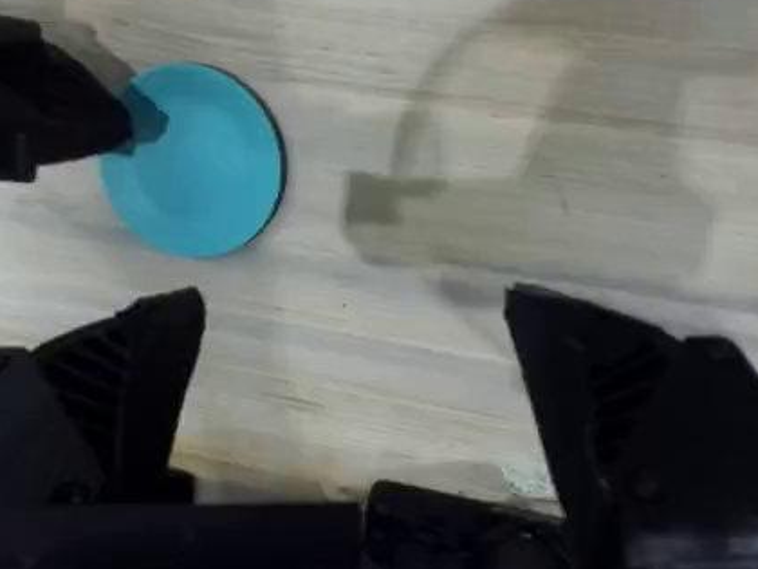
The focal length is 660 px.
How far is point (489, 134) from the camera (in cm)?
36.0
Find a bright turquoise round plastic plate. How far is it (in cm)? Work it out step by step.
Pixel: (192, 185)
Edge pixels: (168, 251), (225, 72)
Size in the image = √((225 - 168)² + (251 - 72)²) = 188 px
Real size ≈ 11.4 cm
Distance = focal length × real size / size in the image = 660 × 11.4 / 188 = 40.0 cm
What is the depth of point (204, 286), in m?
0.420
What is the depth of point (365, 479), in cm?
43.7
